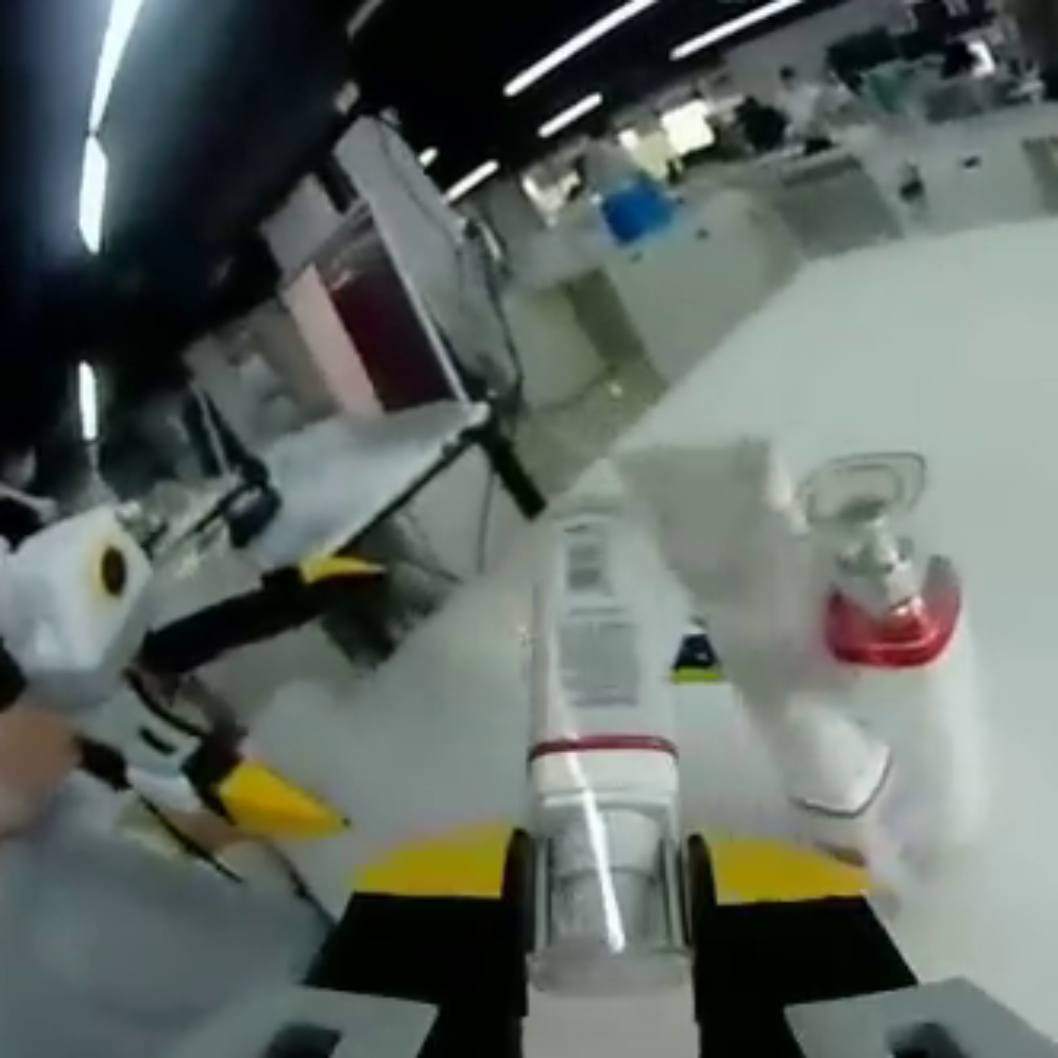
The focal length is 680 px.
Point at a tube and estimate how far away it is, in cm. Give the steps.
Pixel: (603, 724)
Edges: (528, 749), (674, 744)
Size in the image = sqrt((674 - 528)^2 + (749 - 744)^2) = 146 px
True size ≈ 2.8 cm
Distance = focal length * true size / size in the image = 680 * 2.8 / 146 = 13.0 cm
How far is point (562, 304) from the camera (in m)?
3.68
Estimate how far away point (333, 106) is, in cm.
43.5
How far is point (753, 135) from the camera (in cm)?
470.9
